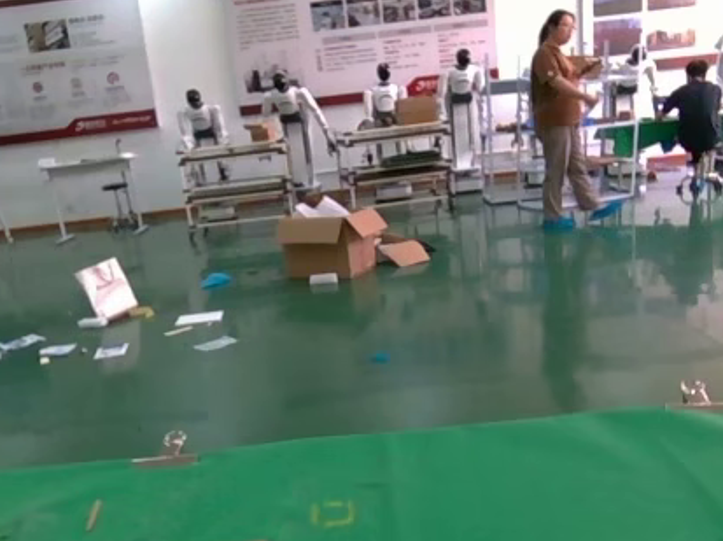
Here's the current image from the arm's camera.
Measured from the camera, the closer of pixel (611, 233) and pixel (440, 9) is pixel (611, 233).
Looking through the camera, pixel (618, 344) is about 3.05 m away.
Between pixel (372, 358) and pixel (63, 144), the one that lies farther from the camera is pixel (63, 144).
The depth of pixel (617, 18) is 6.19 m.
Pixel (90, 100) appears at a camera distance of 6.51 m.
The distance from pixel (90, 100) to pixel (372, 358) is 4.69 m.
